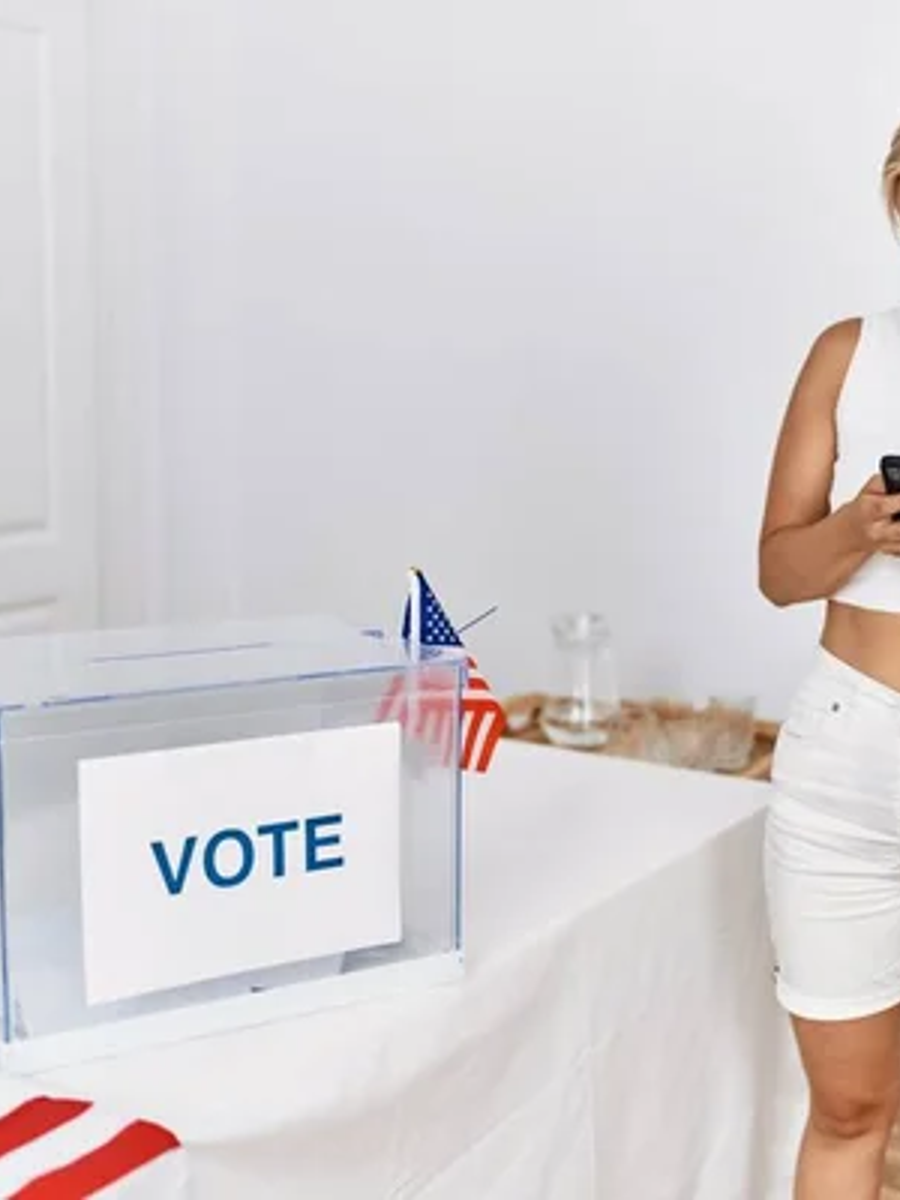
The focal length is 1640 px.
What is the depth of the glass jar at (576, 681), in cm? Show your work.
Endpoints: (592, 612), (576, 749)
Actual span: about 22.1 cm
Apparent span = sqrt((592 - 576)^2 + (749 - 612)^2) = 138 px
Distance = focal length * actual span / apparent span = 1640 * 22.1 / 138 = 262.6 cm
